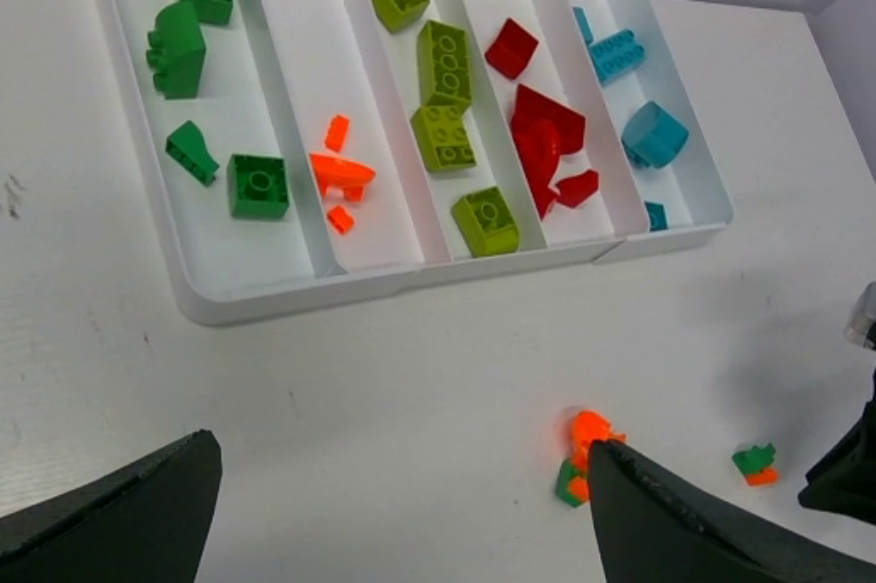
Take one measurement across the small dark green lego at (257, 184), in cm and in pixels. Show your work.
Physical span ~ 3.8 cm
Edges: (257, 157), (257, 218)
Span in pixels = 218 - 157 = 61 px
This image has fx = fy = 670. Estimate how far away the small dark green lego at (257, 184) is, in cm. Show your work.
Depth = focal length * physical span / span in pixels = 670 * 3.8 / 61 = 41.7 cm
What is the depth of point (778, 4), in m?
0.754
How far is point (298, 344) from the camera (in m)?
0.405
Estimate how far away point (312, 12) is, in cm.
46.6
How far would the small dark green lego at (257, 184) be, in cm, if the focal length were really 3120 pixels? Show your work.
Depth = focal length * physical span / span in pixels = 3120 * 3.8 / 61 = 194.4 cm
